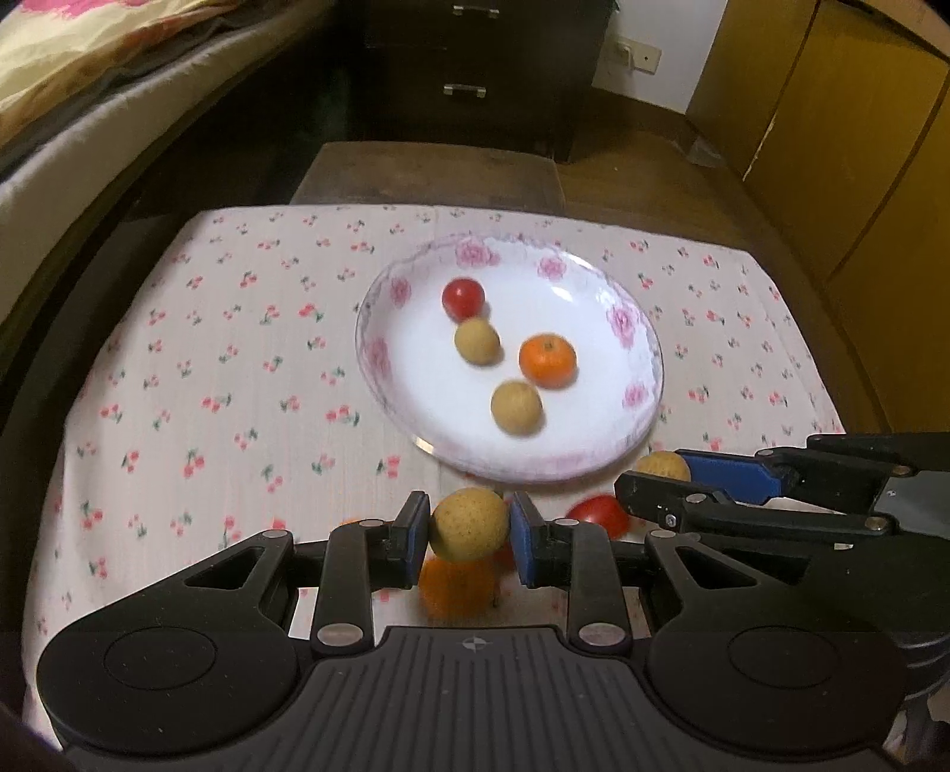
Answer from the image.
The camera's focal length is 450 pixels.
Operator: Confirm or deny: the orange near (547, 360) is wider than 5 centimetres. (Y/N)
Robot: N.
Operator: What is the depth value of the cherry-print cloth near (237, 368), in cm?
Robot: Roughly 25.6 centimetres.
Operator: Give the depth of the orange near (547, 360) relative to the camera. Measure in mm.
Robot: It's 258 millimetres away.
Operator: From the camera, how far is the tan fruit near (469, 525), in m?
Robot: Estimated at 0.142 metres.
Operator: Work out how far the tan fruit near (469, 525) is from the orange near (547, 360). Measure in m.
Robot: Straight line: 0.140 metres.
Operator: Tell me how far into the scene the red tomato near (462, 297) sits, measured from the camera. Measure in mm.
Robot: It's roughly 275 millimetres from the lens.
